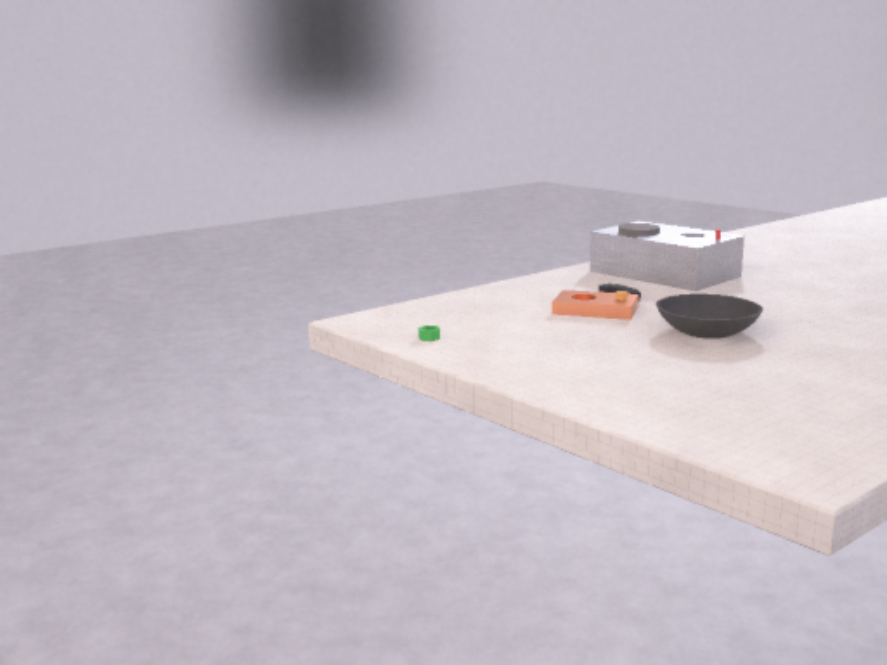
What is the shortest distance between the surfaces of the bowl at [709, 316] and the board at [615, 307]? 3.2 centimeters.
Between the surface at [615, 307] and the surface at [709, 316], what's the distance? 9.2 centimeters.
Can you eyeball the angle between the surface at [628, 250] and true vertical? 0 degrees.
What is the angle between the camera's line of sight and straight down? 74 degrees.
